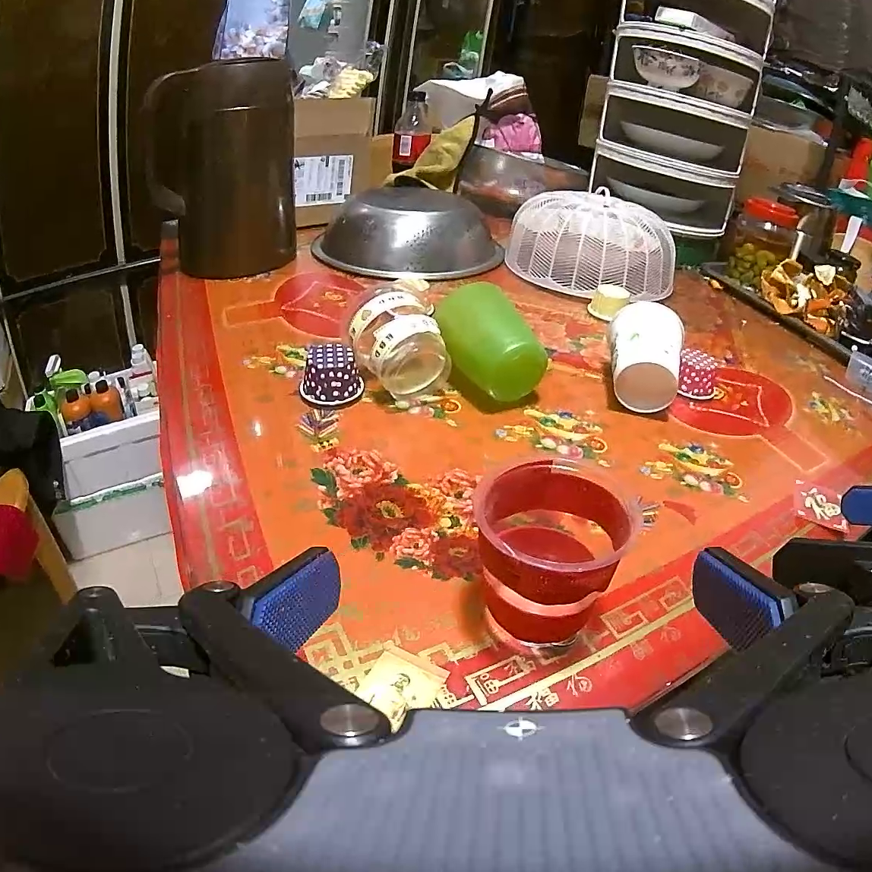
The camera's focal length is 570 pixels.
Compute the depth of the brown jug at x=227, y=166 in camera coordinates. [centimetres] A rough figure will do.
Approx. 51cm
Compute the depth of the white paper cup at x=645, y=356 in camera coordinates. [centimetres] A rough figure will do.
Approx. 42cm
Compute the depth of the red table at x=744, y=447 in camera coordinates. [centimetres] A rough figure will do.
Approx. 43cm
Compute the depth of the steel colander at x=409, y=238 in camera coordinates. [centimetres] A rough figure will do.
Approx. 62cm
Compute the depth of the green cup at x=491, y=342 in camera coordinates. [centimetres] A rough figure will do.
Approx. 40cm
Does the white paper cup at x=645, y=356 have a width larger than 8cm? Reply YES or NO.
NO
